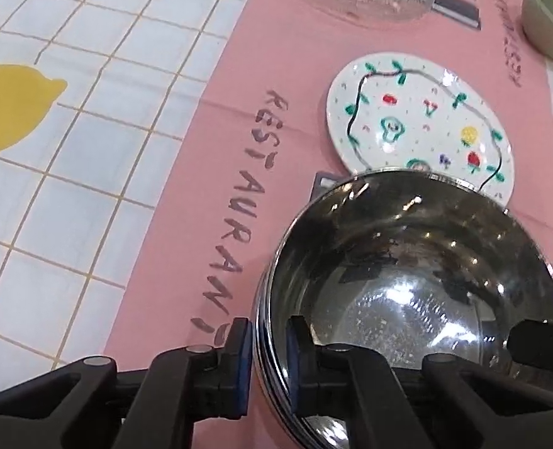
the tabletop seen at (x=22, y=149) depth estimate - 10.0 in
distance camera to point (x=202, y=202) - 10.4 in
depth offset point (x=368, y=53) relative to point (x=380, y=265) - 5.9 in
point (x=63, y=248) depth (from camera) - 9.3 in
camera distance point (x=398, y=90) minus point (x=216, y=190) - 2.4 in
straight-line distance the tabletop seen at (x=22, y=149) to point (x=63, y=248) - 2.8 in
depth to point (x=416, y=47) - 14.3 in
